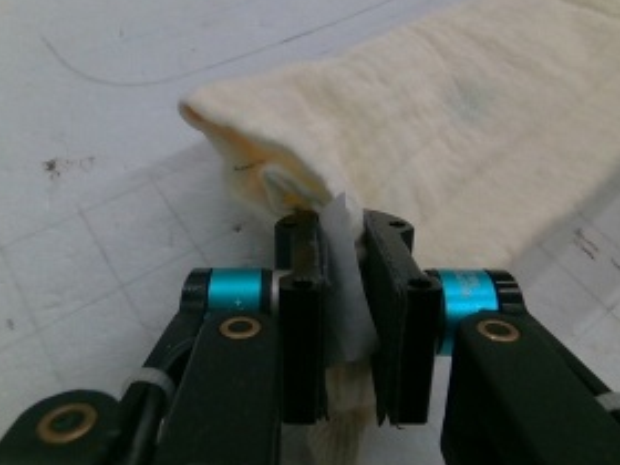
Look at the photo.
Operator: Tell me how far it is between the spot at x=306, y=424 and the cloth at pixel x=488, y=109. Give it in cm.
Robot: It's about 12.3cm.
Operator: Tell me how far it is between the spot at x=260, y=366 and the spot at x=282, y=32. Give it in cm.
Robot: It's about 14.0cm.
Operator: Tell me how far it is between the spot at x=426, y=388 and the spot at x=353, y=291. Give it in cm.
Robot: It's about 2.2cm.
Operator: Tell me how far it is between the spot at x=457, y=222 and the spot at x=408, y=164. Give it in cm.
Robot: It's about 1.9cm.
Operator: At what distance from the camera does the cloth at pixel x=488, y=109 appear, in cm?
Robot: 16.0cm.
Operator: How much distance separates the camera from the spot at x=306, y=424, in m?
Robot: Roughly 0.079m from the viewpoint.
